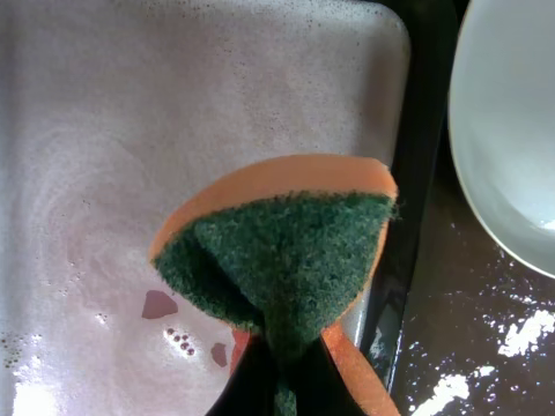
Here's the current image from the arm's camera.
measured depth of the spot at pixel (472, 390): 20.0 cm.
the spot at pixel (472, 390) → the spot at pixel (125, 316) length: 18.5 cm.
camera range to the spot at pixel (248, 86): 16.0 cm.
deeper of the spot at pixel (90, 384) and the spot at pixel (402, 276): The spot at pixel (90, 384).
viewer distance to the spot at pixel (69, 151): 16.2 cm.
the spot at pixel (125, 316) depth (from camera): 17.5 cm.
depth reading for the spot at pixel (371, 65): 15.9 cm.
